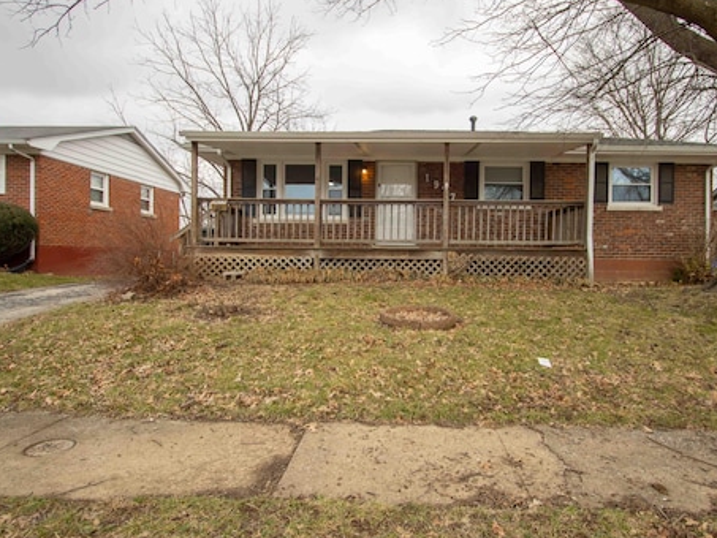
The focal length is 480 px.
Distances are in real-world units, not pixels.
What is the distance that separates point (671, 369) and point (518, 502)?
2.99 meters

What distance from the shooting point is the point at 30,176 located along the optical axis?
14433 millimetres

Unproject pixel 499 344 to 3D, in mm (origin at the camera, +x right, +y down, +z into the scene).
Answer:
(1625, 860, 5328)

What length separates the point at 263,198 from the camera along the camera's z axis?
479 inches

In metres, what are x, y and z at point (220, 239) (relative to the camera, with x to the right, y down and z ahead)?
(-3.09, -0.68, 11.31)

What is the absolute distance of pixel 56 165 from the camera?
584 inches

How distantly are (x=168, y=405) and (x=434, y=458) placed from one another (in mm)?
2307

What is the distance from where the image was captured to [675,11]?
5.51m

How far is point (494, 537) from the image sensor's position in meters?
2.22

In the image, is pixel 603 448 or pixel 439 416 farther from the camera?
pixel 439 416

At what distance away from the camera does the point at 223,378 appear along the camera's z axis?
15.2 feet

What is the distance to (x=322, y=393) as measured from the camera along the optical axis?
13.8 ft

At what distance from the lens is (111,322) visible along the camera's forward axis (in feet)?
21.4

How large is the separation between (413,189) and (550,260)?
4.12 metres

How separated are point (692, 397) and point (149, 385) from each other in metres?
4.80

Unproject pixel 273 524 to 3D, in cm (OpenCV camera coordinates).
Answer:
(-40, 123, 240)

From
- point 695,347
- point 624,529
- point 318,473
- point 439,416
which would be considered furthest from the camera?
point 695,347

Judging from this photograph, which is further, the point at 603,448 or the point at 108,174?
the point at 108,174

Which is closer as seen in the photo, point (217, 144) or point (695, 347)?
point (695, 347)

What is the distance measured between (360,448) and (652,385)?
9.30ft

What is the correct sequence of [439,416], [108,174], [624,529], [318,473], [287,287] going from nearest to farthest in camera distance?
1. [624,529]
2. [318,473]
3. [439,416]
4. [287,287]
5. [108,174]

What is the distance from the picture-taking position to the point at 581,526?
7.41 feet

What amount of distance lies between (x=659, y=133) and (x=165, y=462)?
17114mm
